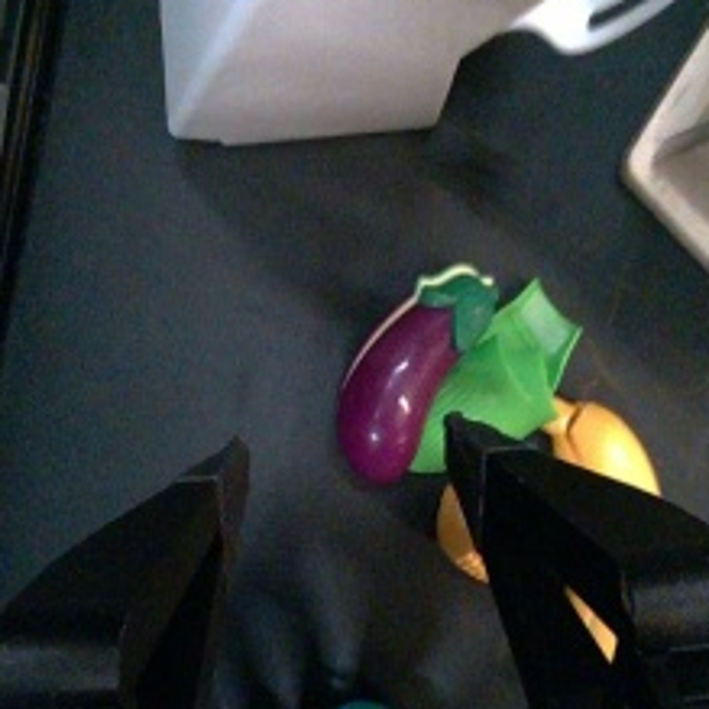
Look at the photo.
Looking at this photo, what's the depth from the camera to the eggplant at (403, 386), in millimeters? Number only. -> 184
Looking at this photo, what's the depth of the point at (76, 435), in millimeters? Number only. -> 230
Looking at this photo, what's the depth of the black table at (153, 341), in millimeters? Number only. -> 222
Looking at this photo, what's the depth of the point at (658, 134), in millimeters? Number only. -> 191
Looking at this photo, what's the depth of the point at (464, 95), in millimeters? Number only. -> 201
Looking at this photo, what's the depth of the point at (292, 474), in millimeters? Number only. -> 225
